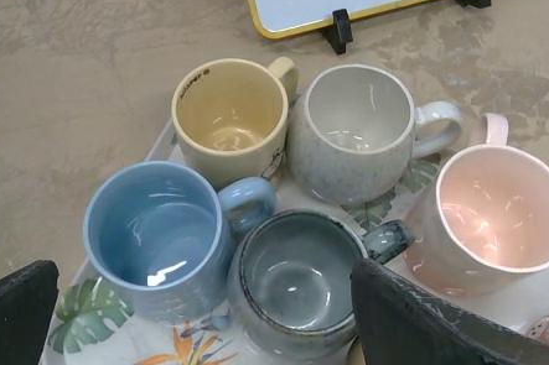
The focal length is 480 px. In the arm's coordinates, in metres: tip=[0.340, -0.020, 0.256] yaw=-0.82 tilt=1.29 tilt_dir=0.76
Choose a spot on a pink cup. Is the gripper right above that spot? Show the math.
Pink cup: pixel (493, 220)
Spot straight below the gripper: (231, 362)
Offset right in the picture: about 0.197 m
Offset up in the picture: about 0.092 m
Picture right, in the arm's axes = (cos(yaw), sin(yaw)) = (cos(-0.82), sin(-0.82)) = (0.682, -0.731)
Picture up, in the arm's axes = (-sin(yaw), cos(yaw)) = (0.731, 0.682)
Move = offset right * picture right + offset up * picture up = 0.197 * (0.682, -0.731) + 0.092 * (0.731, 0.682) = (0.202, -0.081) m
New position = tip + move = (0.340, -0.020) + (0.202, -0.081) = (0.542, -0.101) m
Length of the move = sqrt(0.202^2 + (-0.081)^2) = 0.218 m
Lined up (within 0.02 m)? 0.218 >= 0.02, so no
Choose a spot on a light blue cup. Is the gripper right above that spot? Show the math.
Light blue cup: pixel (158, 229)
Spot straight below the gripper: (231, 362)
Offset right in the picture: about -0.056 m
Offset up in the picture: about 0.098 m
Picture right, in the arm's axes = (cos(yaw), sin(yaw)) = (cos(-0.82), sin(-0.82)) = (0.682, -0.731)
Picture up, in the arm's axes = (-sin(yaw), cos(yaw)) = (0.731, 0.682)
Move = offset right * picture right + offset up * picture up = -0.056 * (0.682, -0.731) + 0.098 * (0.731, 0.682) = (0.033, 0.108) m
New position = tip + move = (0.340, -0.020) + (0.033, 0.108) = (0.373, 0.088) m
Length of the move = sqrt(0.033^2 + 0.108^2) = 0.113 m
Lined up (within 0.02 m)? 0.113 >= 0.02, so no
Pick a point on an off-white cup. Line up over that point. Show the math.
Off-white cup: pixel (229, 107)
Spot straight below the gripper: (231, 362)
Offset right in the picture: about 0.002 m
Offset up in the picture: about 0.184 m
Picture right, in the arm's axes = (cos(yaw), sin(yaw)) = (cos(-0.82), sin(-0.82)) = (0.682, -0.731)
Picture up, in the arm's axes = (-sin(yaw), cos(yaw)) = (0.731, 0.682)
Move = offset right * picture right + offset up * picture up = 0.002 * (0.682, -0.731) + 0.184 * (0.731, 0.682) = (0.136, 0.124) m
New position = tip + move = (0.340, -0.020) + (0.136, 0.124) = (0.476, 0.104) m
Length of the move = sqrt(0.136^2 + 0.124^2) = 0.184 m
Lined up before the move (within 0.02 m)? 0.184 >= 0.02, so no
